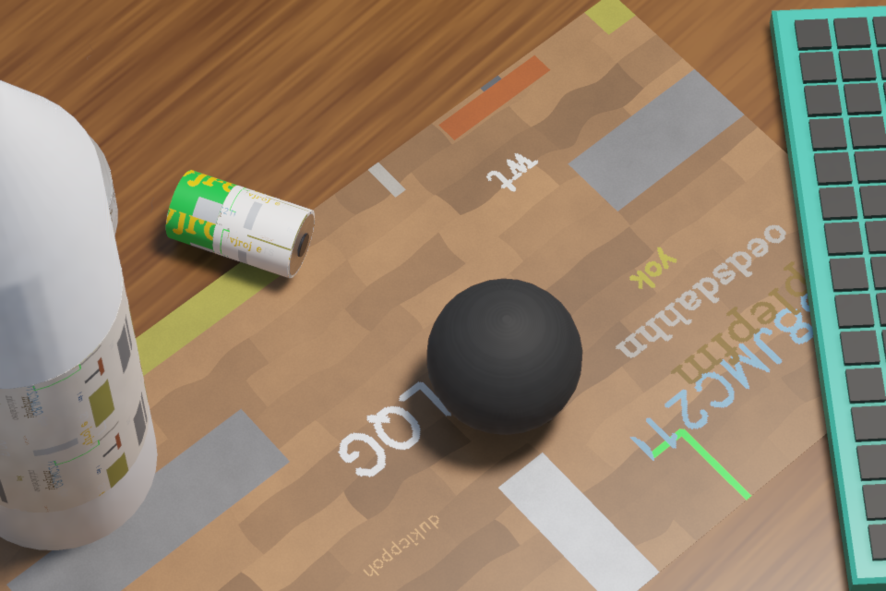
What does the ball measure across (inches)?
Answer: 2.7
Estimate the battery's real width, not how big it looks in the image. [inches]
Answer: 1.3
Length of the battery (inches)?
Answer: 2.6
How far is the ball near <504, 356> from the battery near <240, 223> (inches)?
Answer: 5.9
